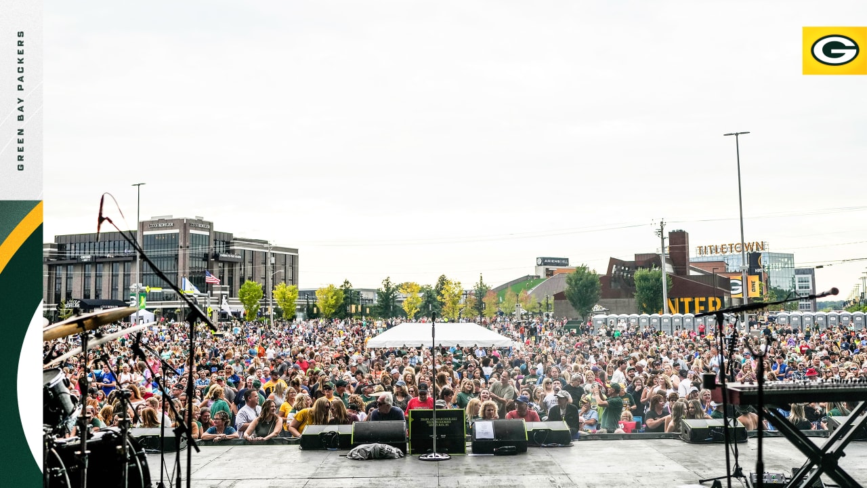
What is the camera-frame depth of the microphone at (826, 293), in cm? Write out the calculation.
Edge pixels: (814, 295), (839, 290)
True span across the view ≈ 21.2 cm
Span in pixels = √((839 − 814)² + (295 − 290)²) = 25 px
Focal length ≈ 700 px
Distance from the camera = focal length × true span ÷ span in pixels = 700 × 21.2 ÷ 25 = 593.6 cm
